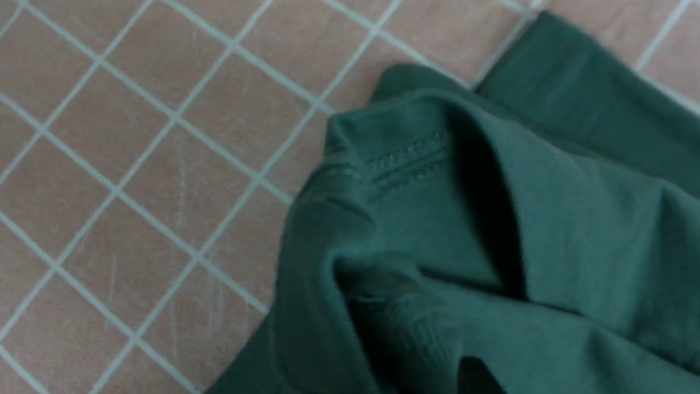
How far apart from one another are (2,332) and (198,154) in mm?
108

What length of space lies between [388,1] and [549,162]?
0.341 ft

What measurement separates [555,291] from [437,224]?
0.050 metres

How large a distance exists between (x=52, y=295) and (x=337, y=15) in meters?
0.166

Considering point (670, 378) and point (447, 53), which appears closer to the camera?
point (670, 378)

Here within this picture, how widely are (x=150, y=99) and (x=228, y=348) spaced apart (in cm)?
11.7

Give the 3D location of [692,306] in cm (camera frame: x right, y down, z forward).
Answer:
(11.5, 3.7, 21.7)

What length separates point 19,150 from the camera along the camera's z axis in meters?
0.310

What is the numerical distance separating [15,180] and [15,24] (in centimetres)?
7.7

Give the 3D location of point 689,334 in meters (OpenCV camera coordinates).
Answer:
(0.113, 0.046, 0.216)

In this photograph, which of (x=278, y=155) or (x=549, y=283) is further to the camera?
(x=278, y=155)

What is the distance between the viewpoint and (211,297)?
26.7 centimetres

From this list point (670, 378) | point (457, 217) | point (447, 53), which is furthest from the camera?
point (447, 53)

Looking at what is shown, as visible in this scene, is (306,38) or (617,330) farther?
(306,38)

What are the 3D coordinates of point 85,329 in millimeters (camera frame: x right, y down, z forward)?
(-106, 53, 277)

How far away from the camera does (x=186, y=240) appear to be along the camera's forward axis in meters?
0.278

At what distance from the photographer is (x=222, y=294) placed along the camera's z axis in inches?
10.50

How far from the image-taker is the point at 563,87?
25.9 centimetres

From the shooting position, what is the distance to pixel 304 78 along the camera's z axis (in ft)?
0.947

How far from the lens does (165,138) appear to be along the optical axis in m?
0.295

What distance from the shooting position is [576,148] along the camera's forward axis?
0.249 metres

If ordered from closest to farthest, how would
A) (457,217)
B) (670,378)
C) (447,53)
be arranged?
(670,378), (457,217), (447,53)

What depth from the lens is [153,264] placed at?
0.914 feet
